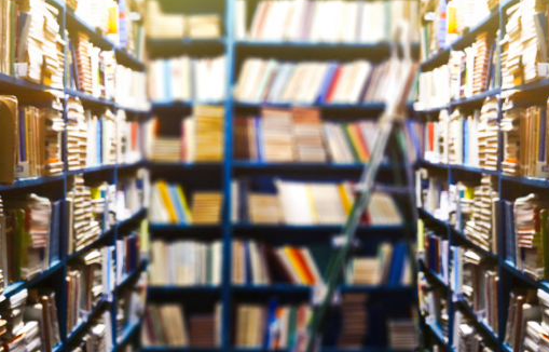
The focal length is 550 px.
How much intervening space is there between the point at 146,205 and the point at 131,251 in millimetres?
474

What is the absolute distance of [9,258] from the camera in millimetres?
1426

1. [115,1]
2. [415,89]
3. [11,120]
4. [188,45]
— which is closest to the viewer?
[11,120]

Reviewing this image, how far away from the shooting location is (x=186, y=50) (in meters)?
3.41

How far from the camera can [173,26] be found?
3.20 meters

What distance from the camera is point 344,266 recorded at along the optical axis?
130 inches

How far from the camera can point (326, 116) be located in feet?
11.4

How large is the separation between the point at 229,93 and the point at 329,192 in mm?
828

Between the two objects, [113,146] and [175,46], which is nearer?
[113,146]

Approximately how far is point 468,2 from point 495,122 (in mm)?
381

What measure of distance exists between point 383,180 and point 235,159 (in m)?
0.92

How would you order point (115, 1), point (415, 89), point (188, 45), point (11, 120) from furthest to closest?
point (188, 45)
point (415, 89)
point (115, 1)
point (11, 120)

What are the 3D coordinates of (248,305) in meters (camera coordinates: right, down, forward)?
(-0.16, 0.78, 3.34)

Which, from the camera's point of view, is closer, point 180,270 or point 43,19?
point 43,19

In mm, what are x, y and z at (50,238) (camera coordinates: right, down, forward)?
(-663, 183, 1636)

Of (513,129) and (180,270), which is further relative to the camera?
(180,270)

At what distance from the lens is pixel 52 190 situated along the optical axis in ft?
5.57

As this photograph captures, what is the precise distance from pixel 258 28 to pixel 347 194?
1.11 metres

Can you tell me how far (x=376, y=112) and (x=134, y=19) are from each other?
1522mm

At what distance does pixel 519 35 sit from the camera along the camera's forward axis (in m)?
1.27

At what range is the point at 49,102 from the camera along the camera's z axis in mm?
1561

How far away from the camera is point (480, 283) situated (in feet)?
5.13

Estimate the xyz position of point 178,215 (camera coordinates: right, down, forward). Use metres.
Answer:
(-0.56, 0.23, 3.24)
